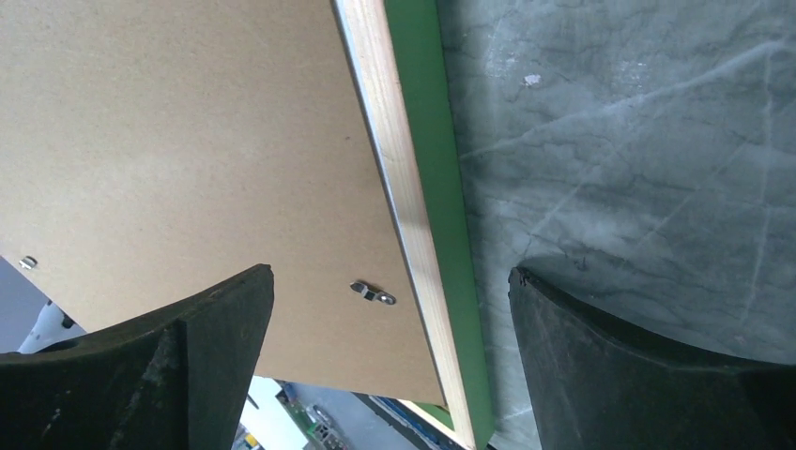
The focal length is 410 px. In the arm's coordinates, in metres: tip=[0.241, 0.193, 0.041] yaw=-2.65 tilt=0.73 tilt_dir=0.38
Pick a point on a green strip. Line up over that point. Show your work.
Green strip: at (413, 18)
Spot straight below the gripper: (406, 259)
Gap right in the image ≈ -0.008 m
Gap up in the image ≈ 0.081 m
Image right, in the arm's axes = (cos(yaw), sin(yaw)) = (cos(-2.65), sin(-2.65)) = (-0.882, -0.472)
Image up, in the arm's axes = (-sin(yaw), cos(yaw)) = (0.472, -0.882)
Move = gap right * image right + gap up * image up = -0.008 * (-0.882, -0.472) + 0.081 * (0.472, -0.882) = (0.045, -0.068) m
Target = tip + move = (0.241, 0.193) + (0.045, -0.068) = (0.286, 0.125) m
Distance to move = sqrt(0.045^2 + (-0.068)^2) = 0.082 m
Lined up already (within 0.02 m)? 0.082 >= 0.02, so no
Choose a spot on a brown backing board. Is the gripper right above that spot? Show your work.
Brown backing board: at (189, 171)
Spot straight below the gripper: (406, 259)
Gap right in the image ≈ -0.097 m
Gap up in the image ≈ 0.011 m
Image right, in the arm's axes = (cos(yaw), sin(yaw)) = (cos(-2.65), sin(-2.65)) = (-0.882, -0.472)
Image up, in the arm's axes = (-sin(yaw), cos(yaw)) = (0.472, -0.882)
Move = gap right * image right + gap up * image up = -0.097 * (-0.882, -0.472) + 0.011 * (0.472, -0.882) = (0.091, 0.036) m
Target = tip + move = (0.241, 0.193) + (0.091, 0.036) = (0.332, 0.229) m
Distance to move = sqrt(0.091^2 + 0.036^2) = 0.098 m
Lined up (within 0.02 m)? 0.098 >= 0.02, so no
